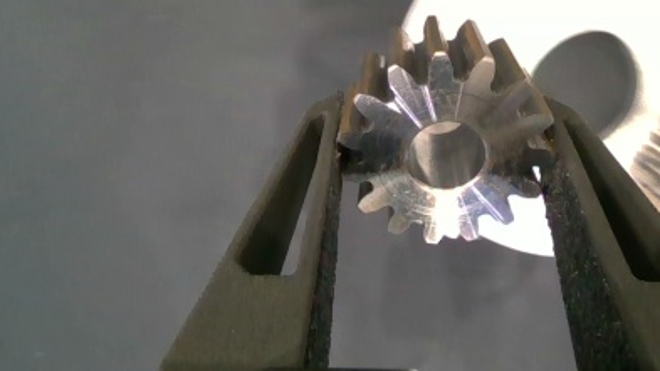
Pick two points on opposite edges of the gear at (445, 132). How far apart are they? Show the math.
Actual size ≈ 4.1 cm
Endpoints: (363, 190), (527, 76)
Apparent size = sqrt((527 - 363)^2 + (190 - 76)^2) = 200 px
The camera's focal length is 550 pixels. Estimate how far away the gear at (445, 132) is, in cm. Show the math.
Distance from the camera = focal length * actual size / apparent size = 550 * 4.1 / 200 = 11.3 cm
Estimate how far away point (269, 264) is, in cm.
8.5
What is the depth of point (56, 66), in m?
0.21
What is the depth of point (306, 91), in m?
0.21
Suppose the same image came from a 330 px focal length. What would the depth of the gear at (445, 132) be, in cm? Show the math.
Distance from the camera = focal length * actual size / apparent size = 330 * 4.1 / 200 = 6.8 cm
